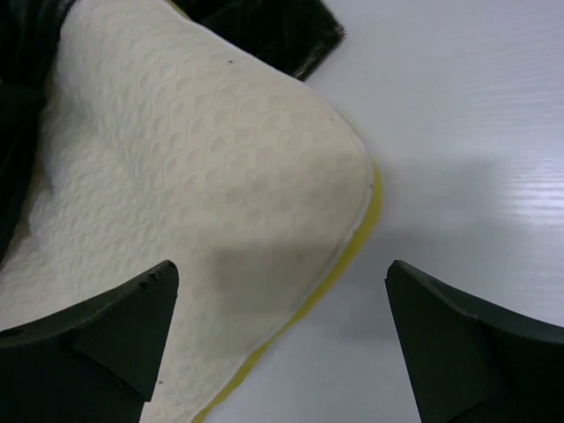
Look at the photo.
How far away from the viewer does pixel (127, 366) sit?
Around 10.0 centimeters.
Work out how far pixel (539, 177) is from the camera's viewpoint.
Looks like 19.4 centimeters.
4.7 centimeters: is pixel (423, 304) farther than that from the camera?
Yes
camera to pixel (72, 368) distance pls
7.5 centimeters from the camera.
What is the distance between pixel (409, 70) and pixel (401, 325), measured point to point?
Around 17.1 centimeters, point to point.
For the log: distance between pixel (423, 304) and pixel (127, 366)?
I get 9.2 centimeters.
Which is farther from the spot the photo was taken from, pixel (409, 70) or pixel (130, 288)?
Pixel (409, 70) is the farther one.
Camera distance of pixel (401, 325)?
13.1 centimeters.
